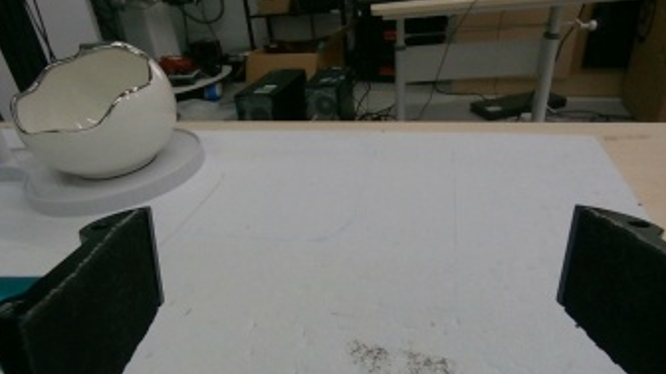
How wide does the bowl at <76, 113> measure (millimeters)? 129 millimeters.
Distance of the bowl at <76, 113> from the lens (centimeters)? 42.4 centimeters.
